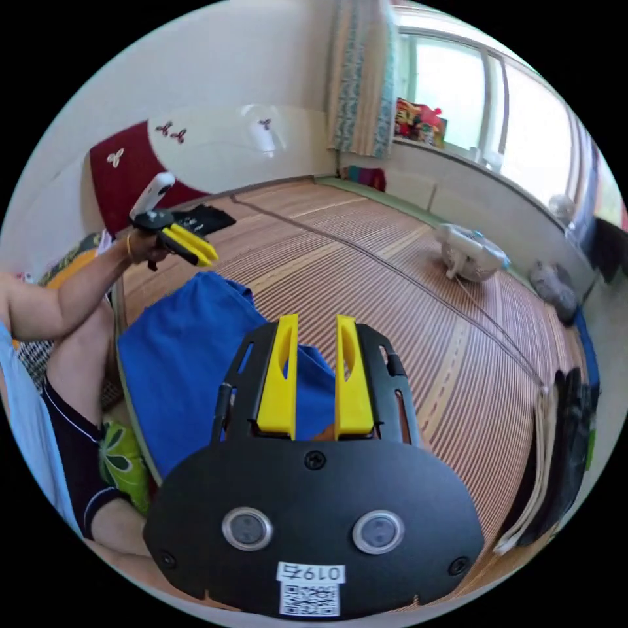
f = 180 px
Looking through the camera, the spot at pixel (282, 223) is about 90.3 centimetres away.
From the viewpoint of this photo, the spot at pixel (336, 299) is 53.0 centimetres away.
Looking through the camera, the spot at pixel (380, 263) is about 67.4 centimetres away.
Looking through the camera, the spot at pixel (234, 252) is about 68.0 centimetres away.
The camera depth at the spot at pixel (220, 217) is 92.0 centimetres.
In this photo, of the spot at pixel (427, 169) and the spot at pixel (246, 301), the more distant one is the spot at pixel (427, 169).
The real-world distance between the spot at pixel (282, 223) and the spot at pixel (427, 169) is approximately 162.4 centimetres.
Straight-line distance, the spot at pixel (234, 252) to the spot at pixel (380, 263): 58.8 centimetres.
